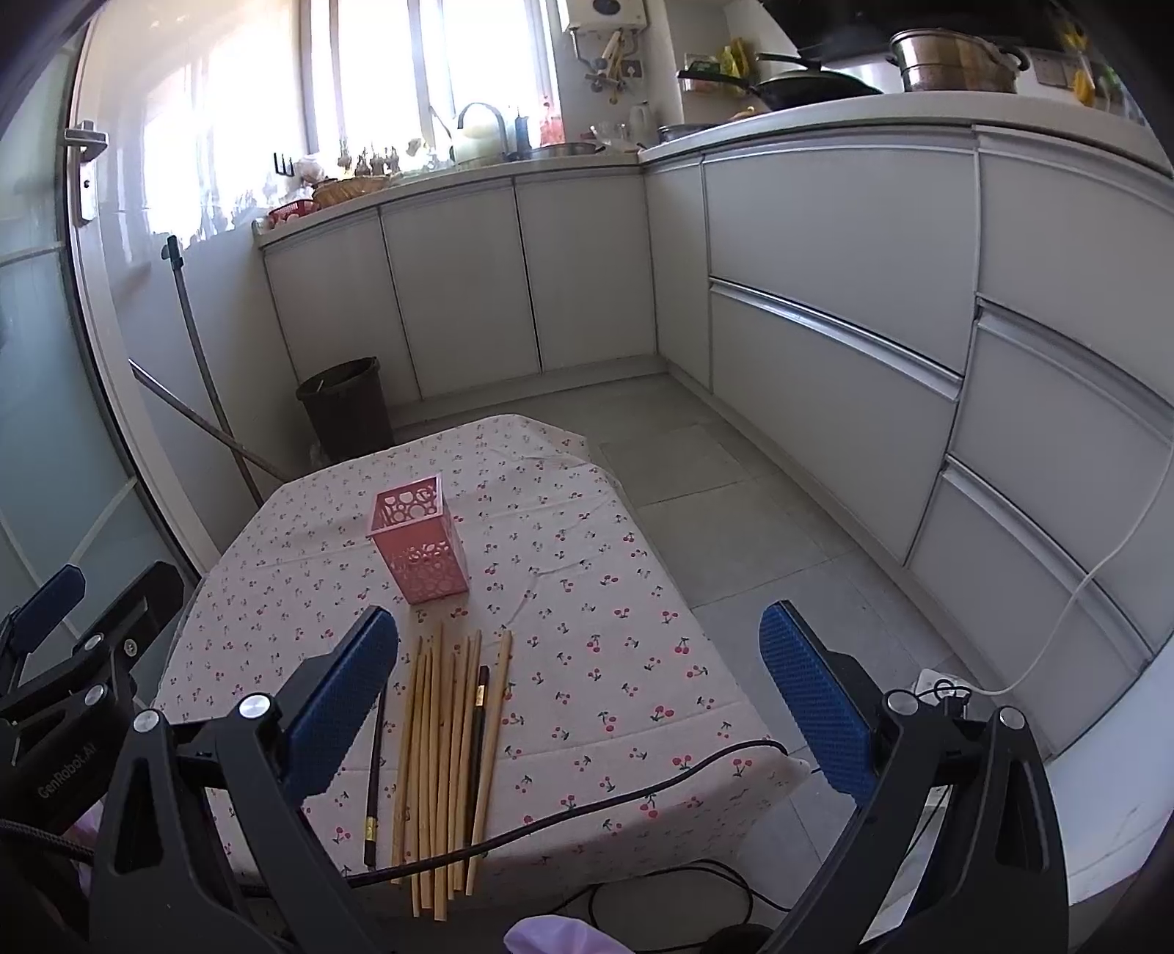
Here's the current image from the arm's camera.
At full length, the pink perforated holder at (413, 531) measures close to 121 millimetres.
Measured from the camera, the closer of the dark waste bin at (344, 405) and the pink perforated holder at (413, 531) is the pink perforated holder.
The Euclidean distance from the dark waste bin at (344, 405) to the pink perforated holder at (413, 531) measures 861 millimetres.
